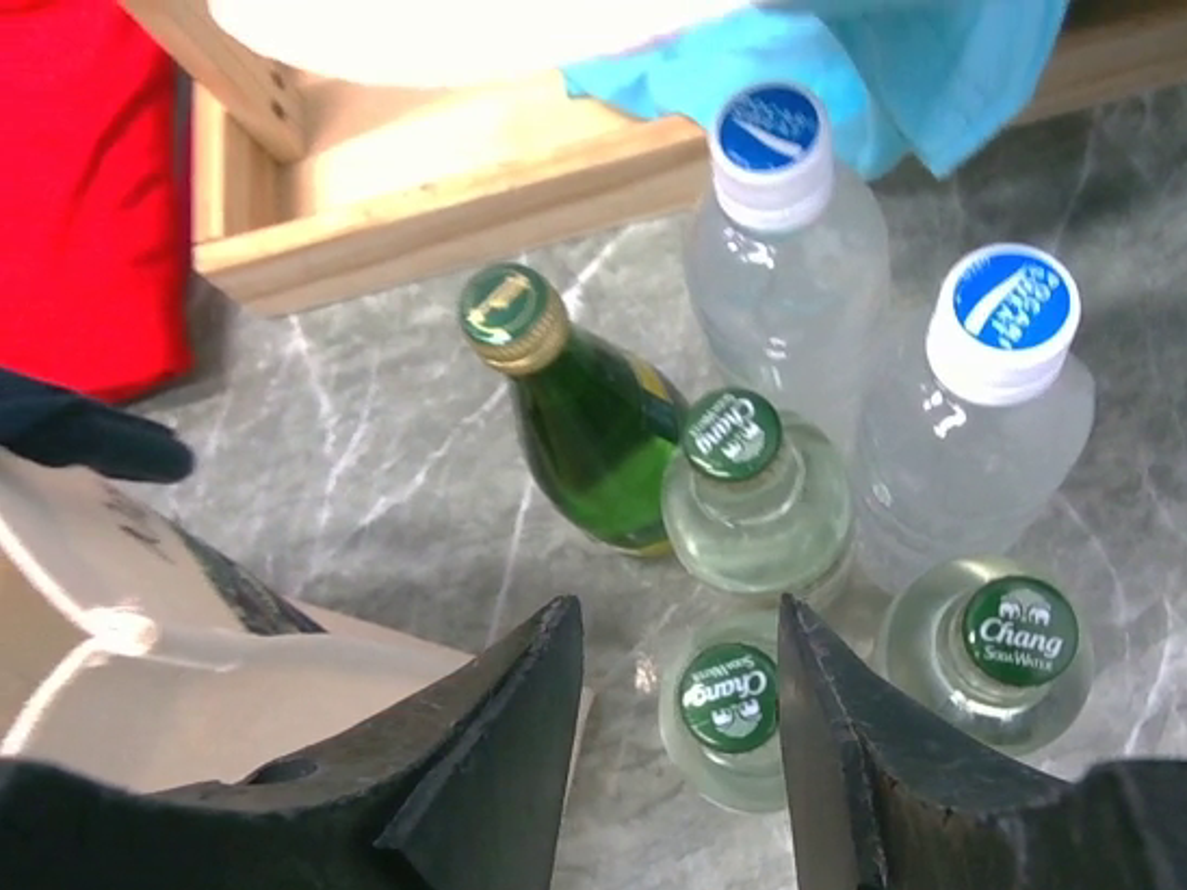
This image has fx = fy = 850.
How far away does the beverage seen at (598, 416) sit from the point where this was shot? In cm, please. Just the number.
27.2

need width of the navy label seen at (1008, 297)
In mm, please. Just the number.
24

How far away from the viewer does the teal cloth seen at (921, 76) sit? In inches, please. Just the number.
7.4

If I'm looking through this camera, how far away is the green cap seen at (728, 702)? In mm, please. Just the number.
209

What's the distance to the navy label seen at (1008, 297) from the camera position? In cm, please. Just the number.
18.2

